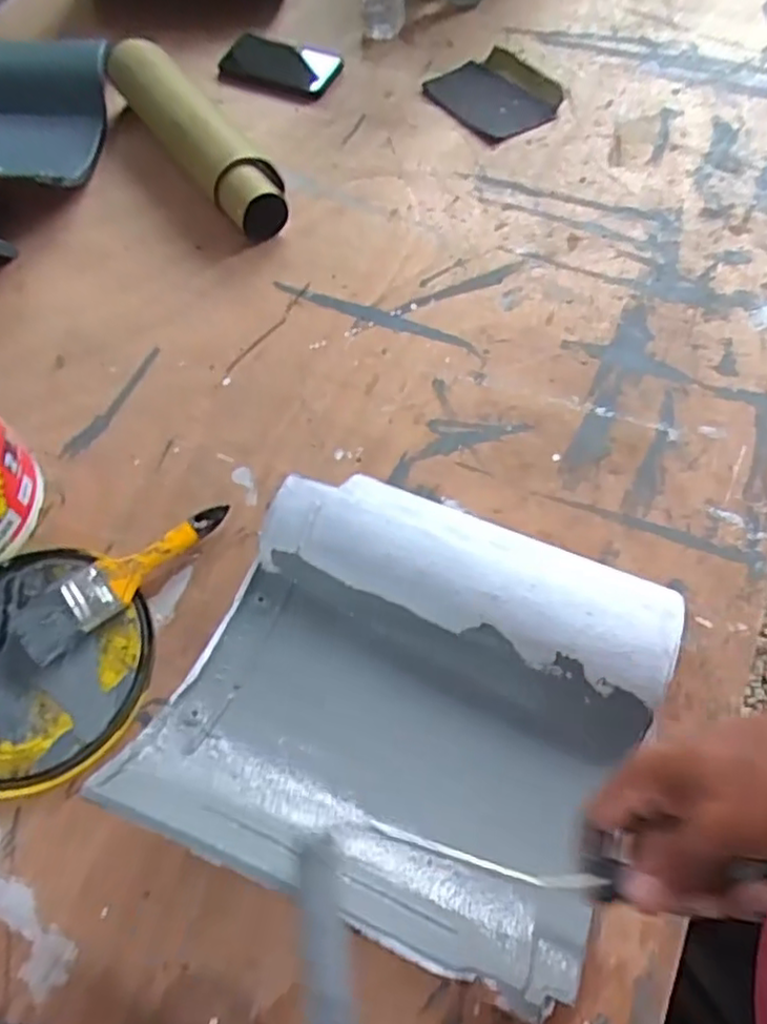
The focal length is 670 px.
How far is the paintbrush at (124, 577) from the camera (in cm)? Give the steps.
Edge pixels: (26, 653), (228, 505)
Real span parallel to the image plane ≈ 20.9 cm
Apparent span = √((228 − 26)² + (653 − 505)²) = 250 px
Distance from the camera = focal length × real span ÷ apparent span = 670 × 20.9 ÷ 250 = 56.0 cm
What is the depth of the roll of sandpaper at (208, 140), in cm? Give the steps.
Edge pixels: (112, 46), (284, 228)
Real span parallel to the image plane ≈ 29.7 cm
Apparent span = √((284 − 112)² + (228 − 46)²) = 250 px
Distance from the camera = focal length × real span ÷ apparent span = 670 × 29.7 ÷ 250 = 79.6 cm
